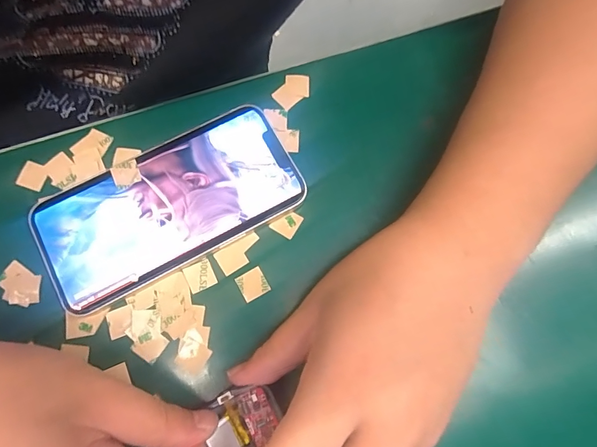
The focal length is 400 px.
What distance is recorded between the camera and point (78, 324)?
0.21 metres

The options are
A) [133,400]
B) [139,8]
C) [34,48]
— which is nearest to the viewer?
[133,400]

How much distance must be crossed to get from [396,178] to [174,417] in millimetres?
173

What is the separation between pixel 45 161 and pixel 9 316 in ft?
0.29

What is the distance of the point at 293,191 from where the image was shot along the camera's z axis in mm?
229

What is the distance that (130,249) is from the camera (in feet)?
0.71

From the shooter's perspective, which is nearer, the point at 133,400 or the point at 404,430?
the point at 404,430

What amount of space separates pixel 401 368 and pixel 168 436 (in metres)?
0.10

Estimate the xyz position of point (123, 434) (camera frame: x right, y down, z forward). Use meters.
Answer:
(-0.072, 0.087, 0.164)

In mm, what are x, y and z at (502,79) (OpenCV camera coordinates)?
(105, -74, 211)

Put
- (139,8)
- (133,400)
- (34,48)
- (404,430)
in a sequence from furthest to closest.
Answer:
(34,48), (139,8), (133,400), (404,430)

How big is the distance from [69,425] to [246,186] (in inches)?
5.42

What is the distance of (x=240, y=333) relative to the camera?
21.7 cm

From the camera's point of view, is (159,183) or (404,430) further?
(159,183)

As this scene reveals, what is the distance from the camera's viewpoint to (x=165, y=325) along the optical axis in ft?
0.70

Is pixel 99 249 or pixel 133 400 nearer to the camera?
pixel 133 400

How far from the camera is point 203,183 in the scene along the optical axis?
0.749 feet

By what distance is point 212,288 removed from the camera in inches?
8.71

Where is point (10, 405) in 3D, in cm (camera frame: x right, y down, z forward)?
(-10.1, 6.4, 13.9)

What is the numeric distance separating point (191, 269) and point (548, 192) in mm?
183

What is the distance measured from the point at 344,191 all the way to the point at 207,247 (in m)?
0.09

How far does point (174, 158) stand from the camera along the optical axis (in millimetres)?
231

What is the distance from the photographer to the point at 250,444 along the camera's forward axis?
7.72 inches
